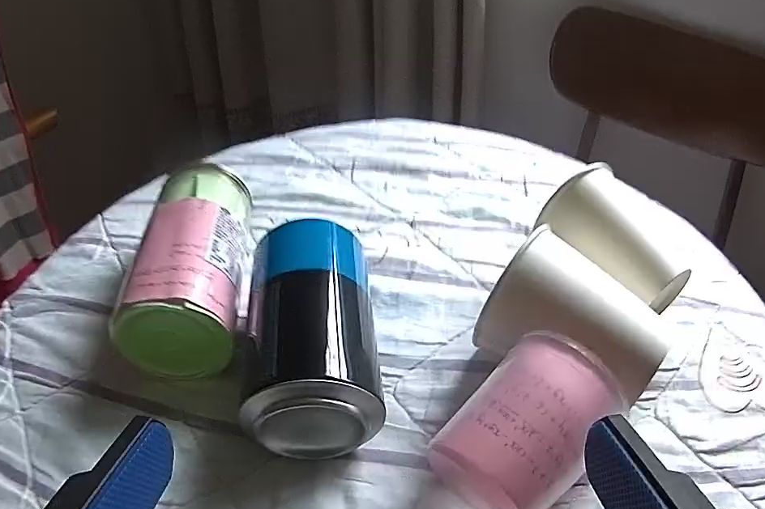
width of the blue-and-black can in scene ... 54 millimetres.
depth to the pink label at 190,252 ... 246 millimetres.
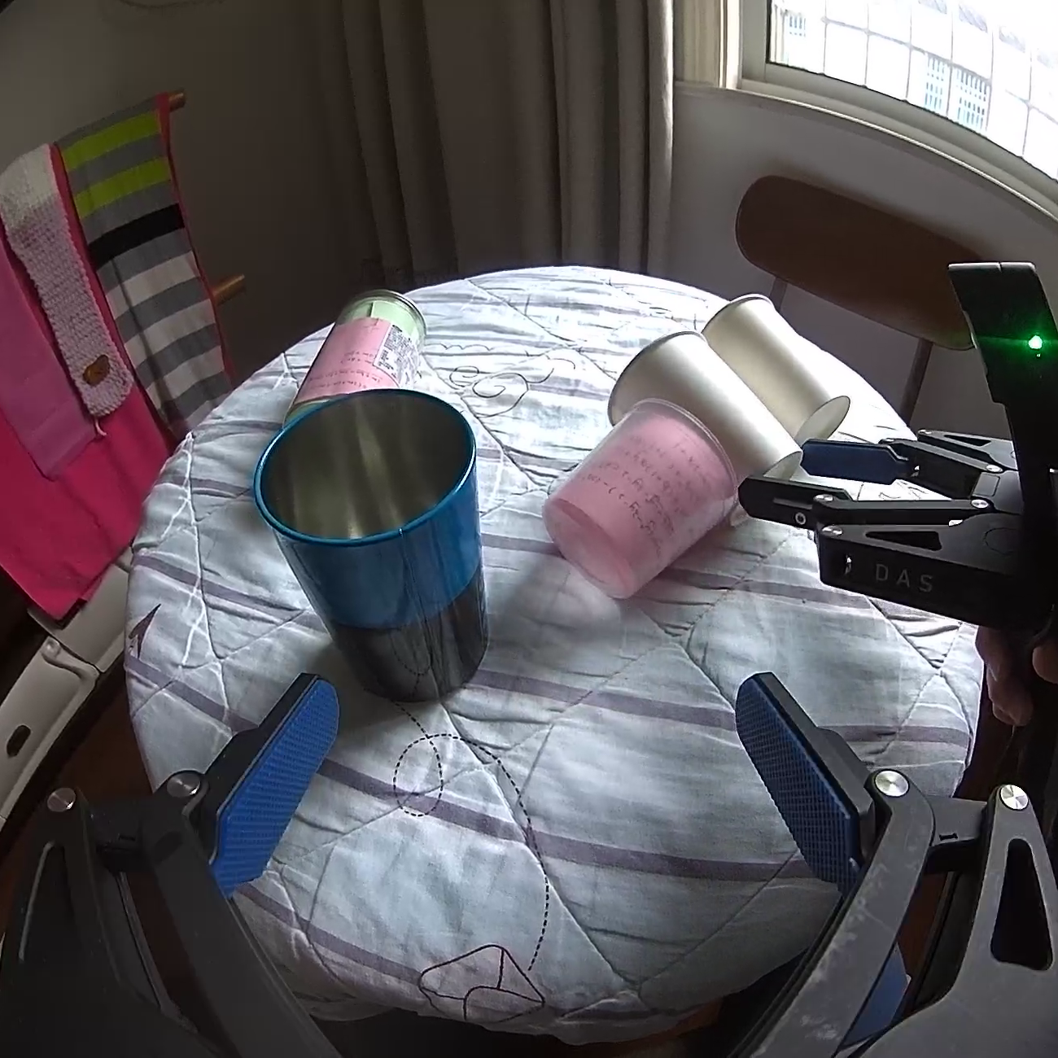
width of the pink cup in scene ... 57 millimetres.
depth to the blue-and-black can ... 159 millimetres.
